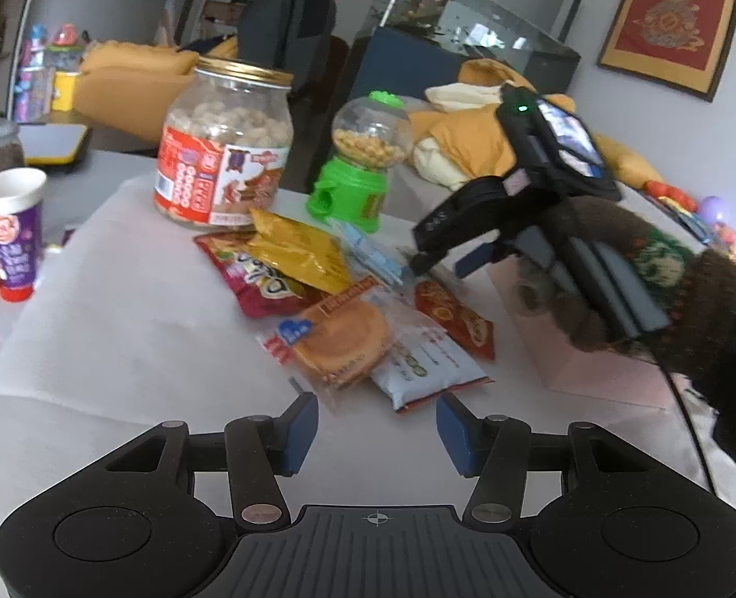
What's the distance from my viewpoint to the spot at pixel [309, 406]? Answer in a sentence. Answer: The spot at pixel [309, 406] sits 12.2 centimetres from the camera.
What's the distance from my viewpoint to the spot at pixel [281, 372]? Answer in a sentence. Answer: The spot at pixel [281, 372] sits 21.3 centimetres from the camera.
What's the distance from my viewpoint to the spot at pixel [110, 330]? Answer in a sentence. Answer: The spot at pixel [110, 330] sits 18.5 centimetres from the camera.
